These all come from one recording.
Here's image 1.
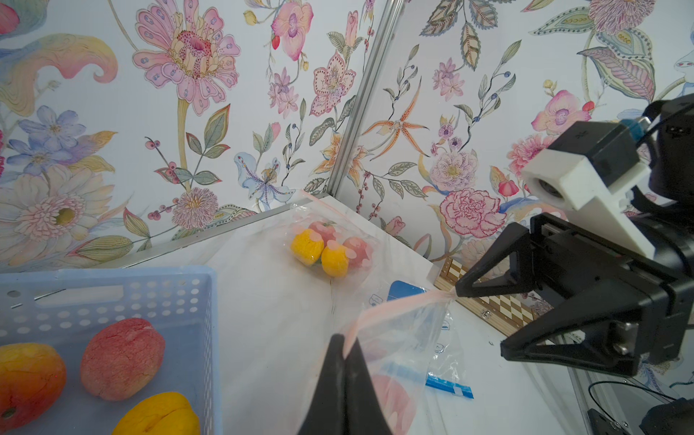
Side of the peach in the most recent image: left.
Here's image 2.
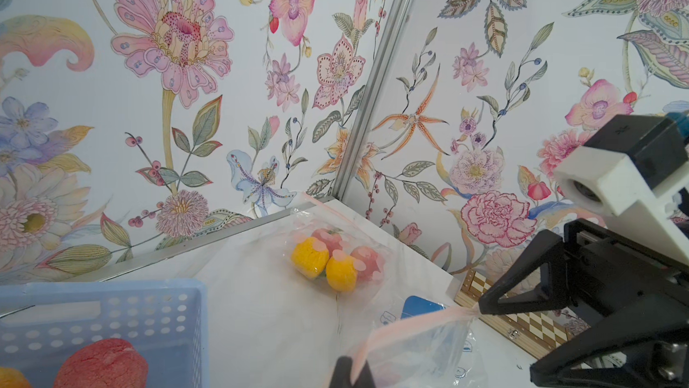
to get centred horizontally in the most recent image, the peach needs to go right.
